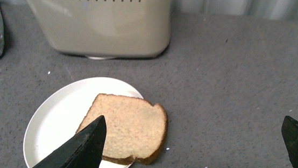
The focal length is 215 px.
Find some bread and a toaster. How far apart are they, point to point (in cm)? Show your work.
Bread: pixel (126, 127), depth: about 31.8 cm
Toaster: pixel (97, 17), depth: about 36.0 cm
Offset in the image plane: about 18.4 cm
Depth offset = 36.0 - 31.8 = 4.2 cm
Distance = sqrt(offset in the image plane^2 + depth offset^2) = sqrt(18.4^2 + 4.2^2) = 18.9 cm
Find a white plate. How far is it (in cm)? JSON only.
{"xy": [54, 120], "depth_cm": 34.8}
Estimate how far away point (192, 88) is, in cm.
40.5
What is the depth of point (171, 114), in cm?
36.7
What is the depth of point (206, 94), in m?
0.40
